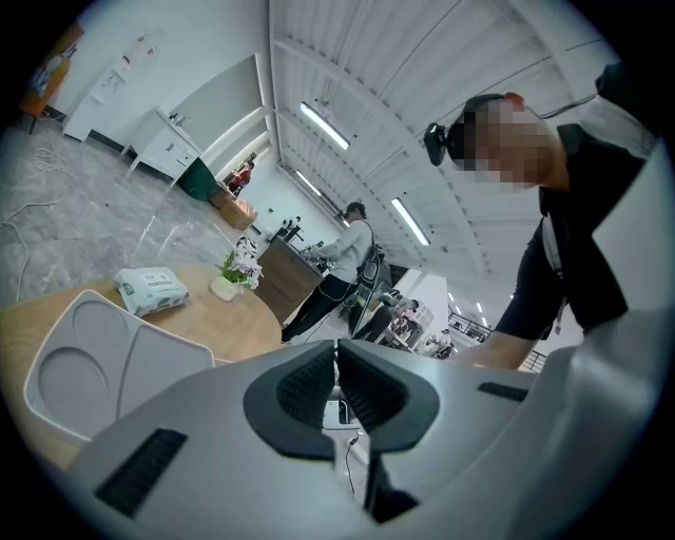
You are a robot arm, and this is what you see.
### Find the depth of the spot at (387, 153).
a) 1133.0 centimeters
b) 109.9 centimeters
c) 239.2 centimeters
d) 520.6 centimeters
c)

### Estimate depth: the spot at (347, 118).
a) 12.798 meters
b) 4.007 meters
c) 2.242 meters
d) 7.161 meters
c)

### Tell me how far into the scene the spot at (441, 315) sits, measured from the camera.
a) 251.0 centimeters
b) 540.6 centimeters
b)

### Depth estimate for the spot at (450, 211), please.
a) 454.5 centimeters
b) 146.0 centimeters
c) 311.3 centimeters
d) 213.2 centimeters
d)

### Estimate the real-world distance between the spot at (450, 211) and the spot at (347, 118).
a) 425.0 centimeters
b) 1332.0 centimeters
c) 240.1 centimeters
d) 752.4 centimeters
c)

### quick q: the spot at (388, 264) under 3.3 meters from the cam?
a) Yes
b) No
b)

